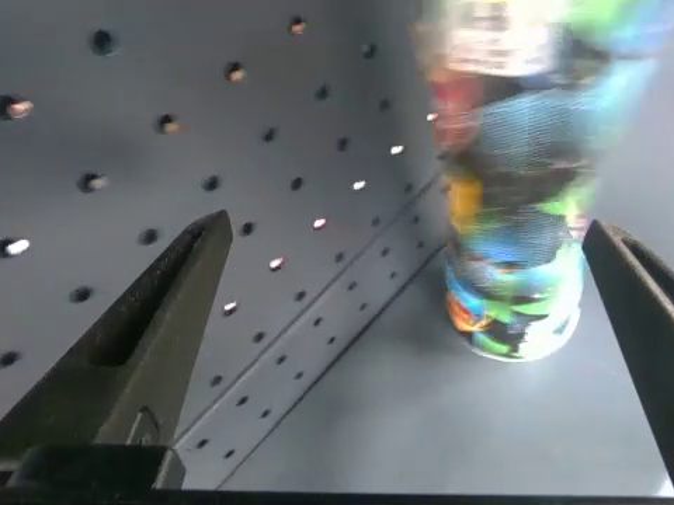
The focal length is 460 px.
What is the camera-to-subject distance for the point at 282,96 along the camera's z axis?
0.480ft

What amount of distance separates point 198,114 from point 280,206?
4.7 cm

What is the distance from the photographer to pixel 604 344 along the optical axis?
22.6 cm

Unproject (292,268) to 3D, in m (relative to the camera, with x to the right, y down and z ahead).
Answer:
(-0.018, 0.007, 0.189)

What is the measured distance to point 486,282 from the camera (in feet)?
0.625

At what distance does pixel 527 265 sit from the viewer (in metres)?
0.173

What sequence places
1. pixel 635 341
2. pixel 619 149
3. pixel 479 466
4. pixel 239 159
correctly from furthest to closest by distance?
pixel 619 149, pixel 479 466, pixel 239 159, pixel 635 341

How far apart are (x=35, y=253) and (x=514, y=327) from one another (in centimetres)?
18.4

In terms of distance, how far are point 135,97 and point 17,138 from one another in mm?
27

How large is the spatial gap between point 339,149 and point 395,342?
12.2 centimetres

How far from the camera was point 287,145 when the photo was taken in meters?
0.156

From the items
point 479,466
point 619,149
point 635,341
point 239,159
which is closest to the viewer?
point 635,341

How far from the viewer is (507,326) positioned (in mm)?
208

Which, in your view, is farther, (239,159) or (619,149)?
(619,149)

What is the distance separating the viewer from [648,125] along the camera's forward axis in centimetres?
29.8

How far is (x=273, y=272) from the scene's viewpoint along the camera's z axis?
183 mm

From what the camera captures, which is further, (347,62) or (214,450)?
(214,450)

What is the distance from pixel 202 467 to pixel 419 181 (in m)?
0.168

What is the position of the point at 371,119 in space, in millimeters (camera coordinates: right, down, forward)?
(14, -51, 177)

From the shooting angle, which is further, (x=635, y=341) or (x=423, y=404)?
(x=423, y=404)

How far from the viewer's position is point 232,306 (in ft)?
0.588

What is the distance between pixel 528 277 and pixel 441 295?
8.8cm

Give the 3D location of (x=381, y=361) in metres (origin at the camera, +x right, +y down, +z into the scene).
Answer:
(0.024, 0.059, 0.248)
